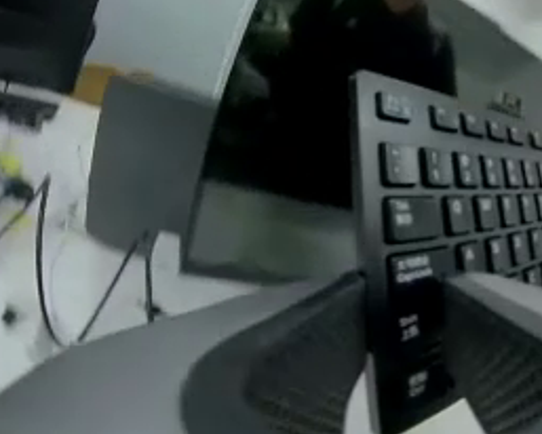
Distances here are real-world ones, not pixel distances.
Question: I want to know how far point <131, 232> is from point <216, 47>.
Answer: They're about 92.3 inches apart.

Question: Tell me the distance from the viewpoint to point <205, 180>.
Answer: Looks like 13.0 inches.

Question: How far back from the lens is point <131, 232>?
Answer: 19.8 inches.

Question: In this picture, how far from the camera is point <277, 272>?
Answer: Close to 15.7 inches.

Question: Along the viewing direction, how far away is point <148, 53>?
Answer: That's 94.6 inches.

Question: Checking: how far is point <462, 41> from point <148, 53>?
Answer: I get 105.6 inches.

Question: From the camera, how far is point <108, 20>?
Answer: 88.4 inches from the camera.

